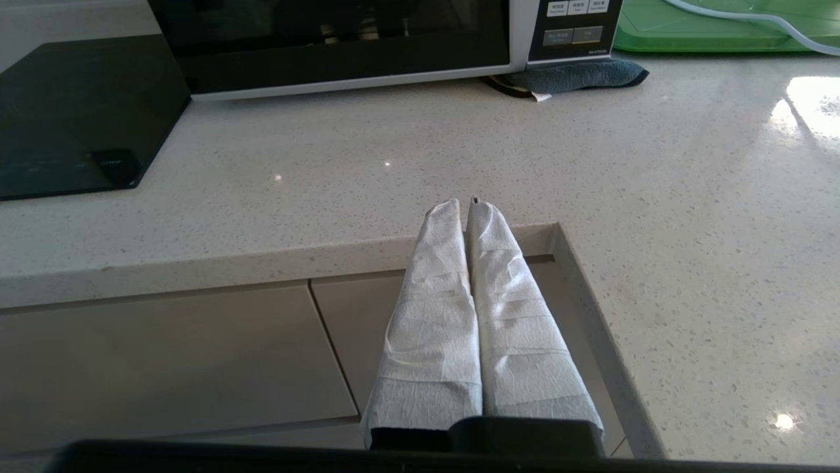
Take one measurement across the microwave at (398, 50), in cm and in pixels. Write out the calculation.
Actual span ~ 48.7 cm
Endpoints: (171, 50), (610, 50)
Apparent span = 610 - 171 = 439 px
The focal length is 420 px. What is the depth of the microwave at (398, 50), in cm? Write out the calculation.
Depth = focal length * actual span / apparent span = 420 * 48.7 / 439 = 46.6 cm
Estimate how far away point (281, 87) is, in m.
0.478
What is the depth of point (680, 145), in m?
0.404
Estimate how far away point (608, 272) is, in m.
0.305
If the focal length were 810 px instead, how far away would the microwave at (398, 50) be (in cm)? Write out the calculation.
Depth = focal length * actual span / apparent span = 810 * 48.7 / 439 = 89.9 cm
